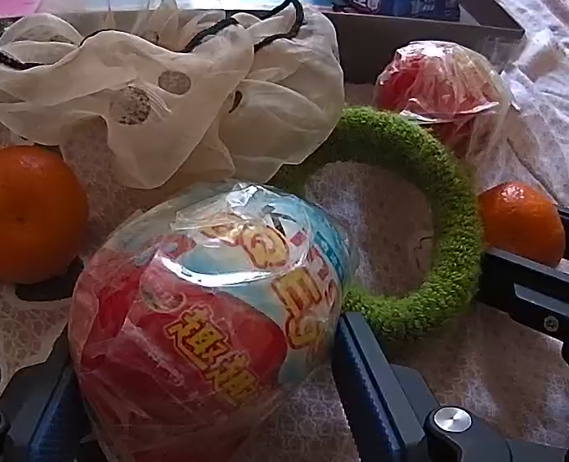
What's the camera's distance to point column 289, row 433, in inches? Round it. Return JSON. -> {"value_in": 5}
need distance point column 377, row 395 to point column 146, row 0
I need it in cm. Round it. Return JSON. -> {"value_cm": 12}
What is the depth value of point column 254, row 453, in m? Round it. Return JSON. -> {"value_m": 0.12}
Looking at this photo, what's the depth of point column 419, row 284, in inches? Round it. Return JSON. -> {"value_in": 7}
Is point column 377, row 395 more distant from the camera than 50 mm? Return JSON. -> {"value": true}
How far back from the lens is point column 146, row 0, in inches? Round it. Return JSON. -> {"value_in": 5}
